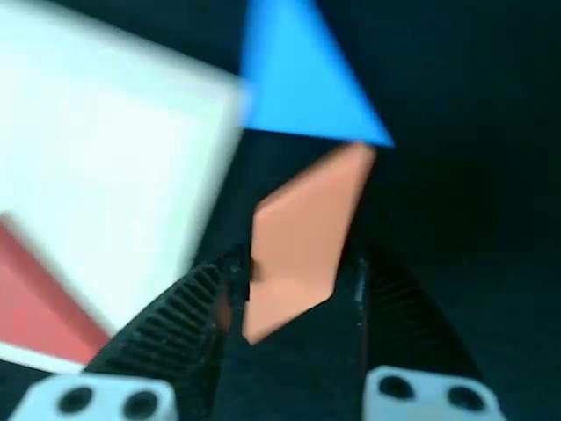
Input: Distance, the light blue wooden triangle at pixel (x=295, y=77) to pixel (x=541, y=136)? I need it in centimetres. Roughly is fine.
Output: 7 cm.
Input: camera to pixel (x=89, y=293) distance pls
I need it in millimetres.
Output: 132 mm.
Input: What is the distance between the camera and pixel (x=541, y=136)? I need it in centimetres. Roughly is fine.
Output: 10 cm.
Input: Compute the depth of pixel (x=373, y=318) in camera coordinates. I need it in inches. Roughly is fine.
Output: 4 in.
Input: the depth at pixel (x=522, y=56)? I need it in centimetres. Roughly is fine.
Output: 9 cm.
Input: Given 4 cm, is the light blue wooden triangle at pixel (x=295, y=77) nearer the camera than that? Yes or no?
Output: No.
